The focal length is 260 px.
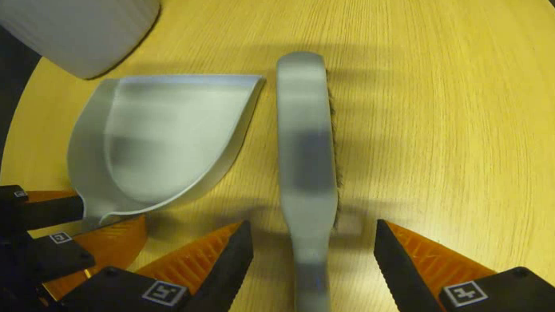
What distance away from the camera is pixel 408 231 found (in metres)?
0.123

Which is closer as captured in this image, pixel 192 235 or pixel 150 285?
pixel 150 285

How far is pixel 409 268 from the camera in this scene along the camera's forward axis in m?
0.092

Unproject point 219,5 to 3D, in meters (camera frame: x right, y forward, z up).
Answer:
(-0.086, 0.283, 0.227)

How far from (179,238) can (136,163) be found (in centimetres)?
8.8

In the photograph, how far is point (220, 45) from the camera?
0.847ft

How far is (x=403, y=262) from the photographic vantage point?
0.321 feet

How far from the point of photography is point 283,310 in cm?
17.5

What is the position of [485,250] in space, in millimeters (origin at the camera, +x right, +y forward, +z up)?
(172, 150, -99)

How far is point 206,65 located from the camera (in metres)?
0.252

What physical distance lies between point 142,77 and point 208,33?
100 mm

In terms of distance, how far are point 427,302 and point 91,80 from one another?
426mm

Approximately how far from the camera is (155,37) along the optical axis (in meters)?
0.281

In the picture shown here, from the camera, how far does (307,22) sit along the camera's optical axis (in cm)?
24.6

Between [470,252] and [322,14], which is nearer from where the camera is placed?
[470,252]

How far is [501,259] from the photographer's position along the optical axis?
14.2 cm

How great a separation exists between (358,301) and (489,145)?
19.1 cm

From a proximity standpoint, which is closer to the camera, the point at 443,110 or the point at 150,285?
the point at 150,285

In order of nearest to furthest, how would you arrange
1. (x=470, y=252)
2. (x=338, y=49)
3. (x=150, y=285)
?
1. (x=150, y=285)
2. (x=470, y=252)
3. (x=338, y=49)

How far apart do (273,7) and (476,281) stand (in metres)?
0.339

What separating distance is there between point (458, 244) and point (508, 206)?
63mm

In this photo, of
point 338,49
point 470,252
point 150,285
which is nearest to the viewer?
point 150,285

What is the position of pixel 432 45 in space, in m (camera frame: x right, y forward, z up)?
(0.160, 0.208, 0.129)
